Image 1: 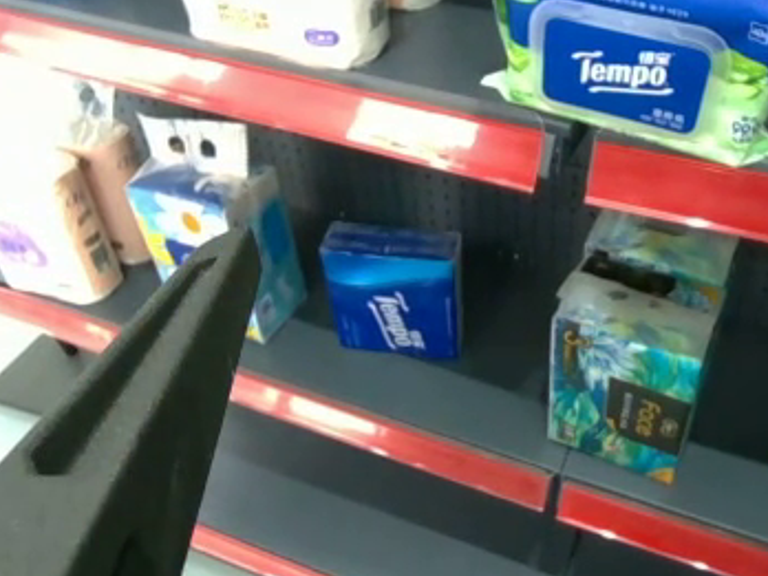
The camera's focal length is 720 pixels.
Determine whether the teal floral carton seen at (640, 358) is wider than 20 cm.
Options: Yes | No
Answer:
No
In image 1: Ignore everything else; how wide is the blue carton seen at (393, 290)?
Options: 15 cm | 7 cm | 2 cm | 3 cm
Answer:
15 cm
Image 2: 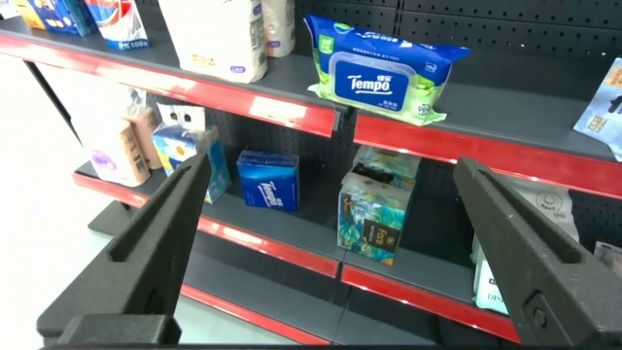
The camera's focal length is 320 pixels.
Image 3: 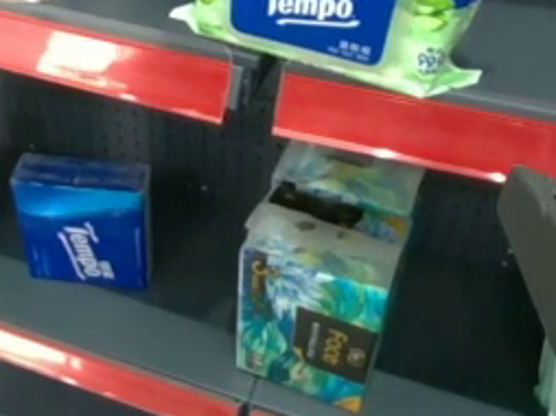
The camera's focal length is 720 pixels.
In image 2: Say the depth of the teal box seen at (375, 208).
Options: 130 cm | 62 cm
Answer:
62 cm
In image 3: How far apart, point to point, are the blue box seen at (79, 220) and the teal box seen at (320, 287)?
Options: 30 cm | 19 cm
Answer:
30 cm
